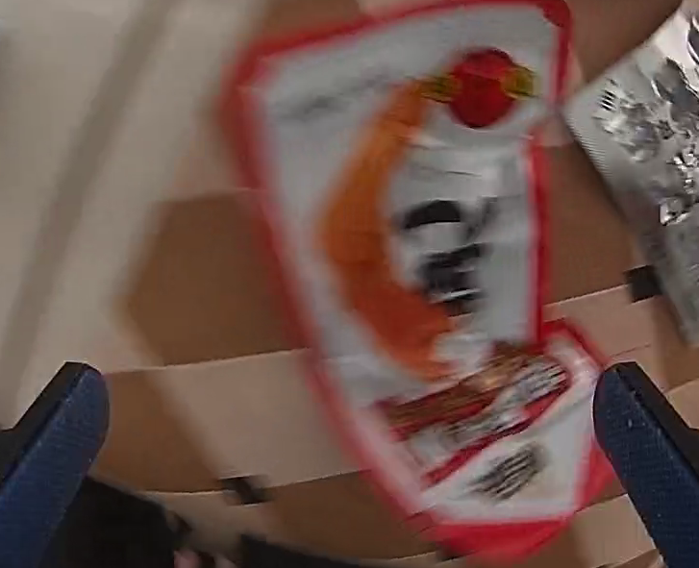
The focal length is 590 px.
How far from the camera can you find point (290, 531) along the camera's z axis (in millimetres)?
202

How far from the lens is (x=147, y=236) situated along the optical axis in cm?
15.9

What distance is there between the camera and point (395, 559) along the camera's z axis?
209 millimetres

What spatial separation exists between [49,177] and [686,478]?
0.167 m

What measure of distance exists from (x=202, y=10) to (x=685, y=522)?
15.7 cm

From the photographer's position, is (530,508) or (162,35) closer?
(162,35)

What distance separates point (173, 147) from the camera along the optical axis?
5.97 inches

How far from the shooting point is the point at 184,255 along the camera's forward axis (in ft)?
0.530

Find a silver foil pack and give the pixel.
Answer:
[694,167]

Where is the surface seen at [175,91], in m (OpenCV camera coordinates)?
(-0.047, -0.050, 0.147)

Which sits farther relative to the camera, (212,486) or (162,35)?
(212,486)

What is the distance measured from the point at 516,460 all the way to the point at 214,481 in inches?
3.92

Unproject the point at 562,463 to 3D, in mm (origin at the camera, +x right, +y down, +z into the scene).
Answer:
(70, 61, 181)

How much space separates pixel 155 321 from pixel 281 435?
0.178 ft

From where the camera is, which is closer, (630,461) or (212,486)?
(630,461)

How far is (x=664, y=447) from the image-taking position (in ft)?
0.286

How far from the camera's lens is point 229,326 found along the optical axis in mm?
170

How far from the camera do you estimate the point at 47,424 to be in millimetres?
92

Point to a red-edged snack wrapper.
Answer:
[422, 234]
